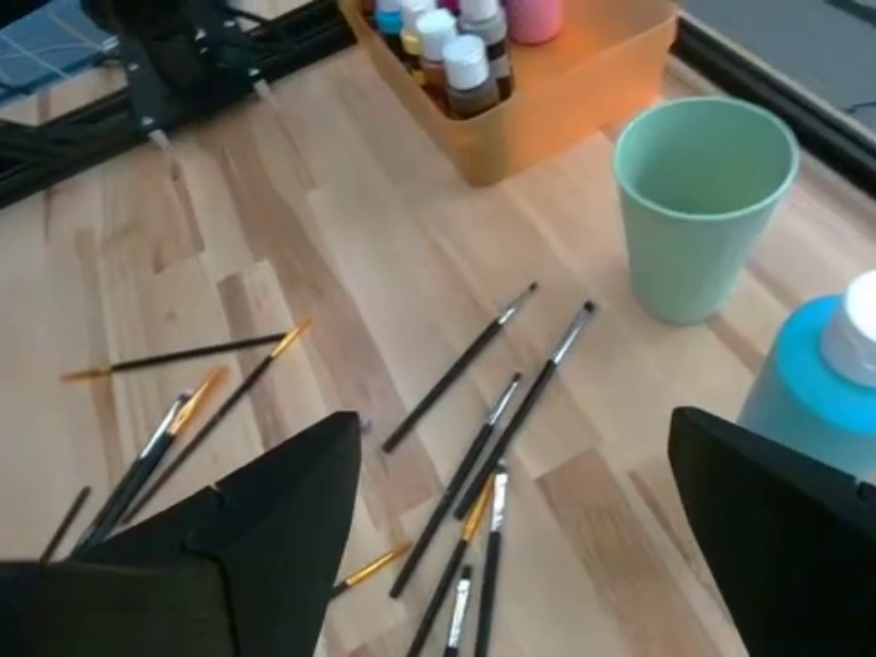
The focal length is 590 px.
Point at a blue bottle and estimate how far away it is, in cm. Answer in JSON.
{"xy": [853, 389], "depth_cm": 17.3}
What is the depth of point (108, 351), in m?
0.426
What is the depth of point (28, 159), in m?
0.531
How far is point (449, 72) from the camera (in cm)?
37.1
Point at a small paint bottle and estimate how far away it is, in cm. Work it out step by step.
Location: (471, 90)
Opposite edges: (447, 81), (489, 70)
Span in the image = √((489 - 447)² + (81 - 70)²) = 43 px
Physical span ≈ 2.8 cm
Distance from the camera = focal length × physical span / span in the image = 590 × 2.8 / 43 = 38.4 cm
